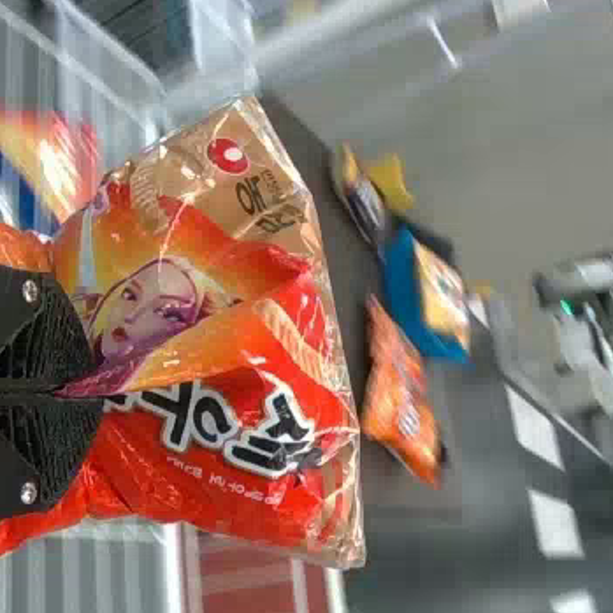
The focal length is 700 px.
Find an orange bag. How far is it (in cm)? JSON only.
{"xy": [397, 417], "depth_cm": 123.3}
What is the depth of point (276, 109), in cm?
125.8
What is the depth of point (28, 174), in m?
0.459
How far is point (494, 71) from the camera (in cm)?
157.7
